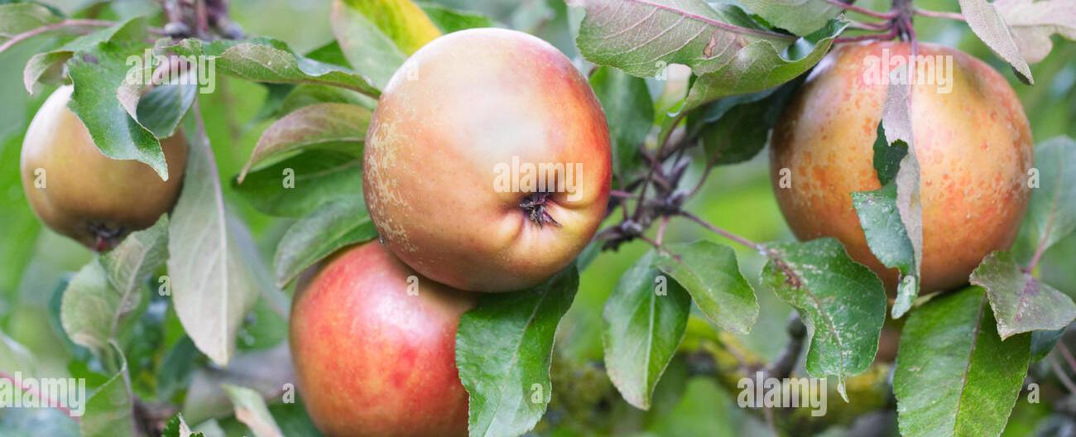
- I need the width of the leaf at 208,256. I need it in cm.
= 2.8
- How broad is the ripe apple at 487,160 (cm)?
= 6.9
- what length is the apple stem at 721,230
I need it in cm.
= 2.8
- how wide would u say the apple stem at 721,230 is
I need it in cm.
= 0.2
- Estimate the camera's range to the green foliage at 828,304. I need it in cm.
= 39.8
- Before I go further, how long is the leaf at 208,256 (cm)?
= 8.0
